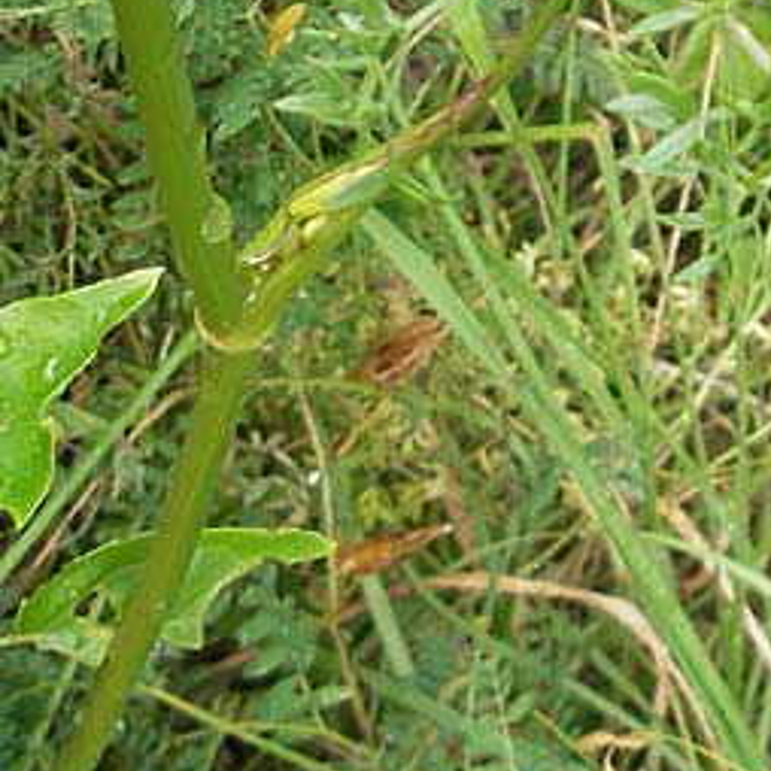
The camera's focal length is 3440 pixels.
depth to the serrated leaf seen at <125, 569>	21.6 inches
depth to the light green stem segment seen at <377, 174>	18.6 inches
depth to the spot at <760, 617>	28.6 inches
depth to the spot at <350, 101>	18.4 inches
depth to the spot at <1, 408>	20.3 inches
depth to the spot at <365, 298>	26.9 inches
